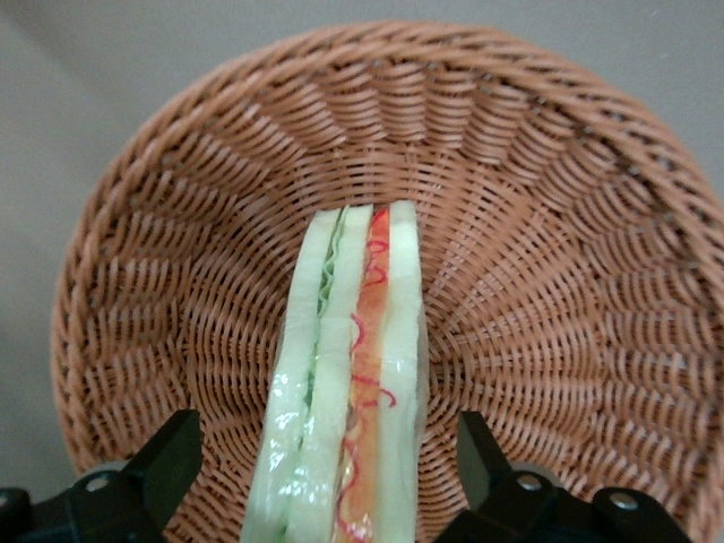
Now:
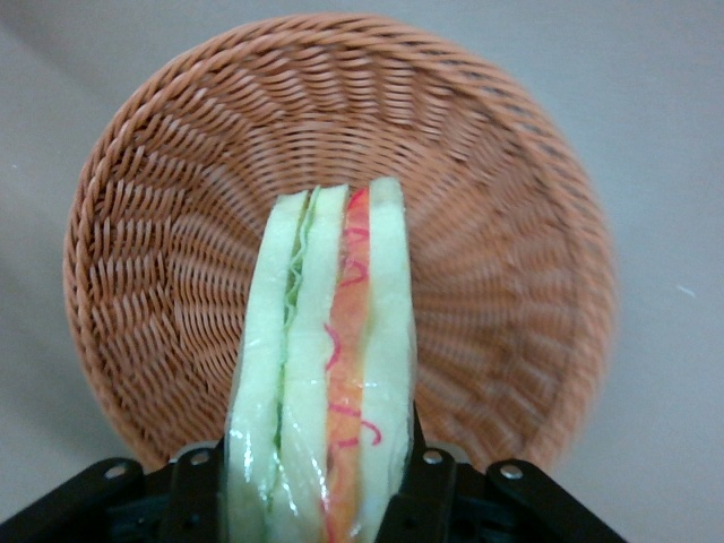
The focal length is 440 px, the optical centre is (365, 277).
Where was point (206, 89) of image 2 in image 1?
[260, 107]
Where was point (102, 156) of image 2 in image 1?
[117, 180]
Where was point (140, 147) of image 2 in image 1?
[168, 172]
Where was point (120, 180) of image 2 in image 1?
[137, 211]
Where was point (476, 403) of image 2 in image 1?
hidden
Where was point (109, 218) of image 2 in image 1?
[117, 258]
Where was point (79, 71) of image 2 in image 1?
[90, 71]
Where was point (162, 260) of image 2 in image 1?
[176, 307]
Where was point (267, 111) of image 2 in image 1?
[327, 137]
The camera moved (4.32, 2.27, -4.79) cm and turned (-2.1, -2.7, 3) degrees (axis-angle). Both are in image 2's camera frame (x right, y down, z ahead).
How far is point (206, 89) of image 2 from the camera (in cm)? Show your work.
Same point in image 1: (260, 107)
Lens distortion: small
With the camera's turn undone = (260, 107) rotated by (2.1, 2.7, -3) degrees = (271, 95)
Parallax in x = 271 - 206 = 65 px
Pixels from centre = 271 - 365 = -94 px
Depth = (focal length · move right - pixels from centre · move ahead) / parallax = (440 · 4.32 - (-94) · (-4.79)) / 65 = (1900.8 - 450.26) / 65 = 1450.54 / 65 = 22.3 cm
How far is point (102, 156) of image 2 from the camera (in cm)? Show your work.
Same point in image 1: (117, 180)
Lens distortion: small
With the camera's turn undone = (117, 180) rotated by (2.1, 2.7, -3) degrees = (137, 178)
Parallax in x = 137 - 102 = 35 px
Pixels from centre = 137 - 365 = -228 px
Depth = (focal length · move right - pixels from centre · move ahead) / parallax = (440 · 4.32 - (-228) · (-4.79)) / 35 = (1900.8 - 1092.12) / 35 = 808.68 / 35 = 23.1 cm
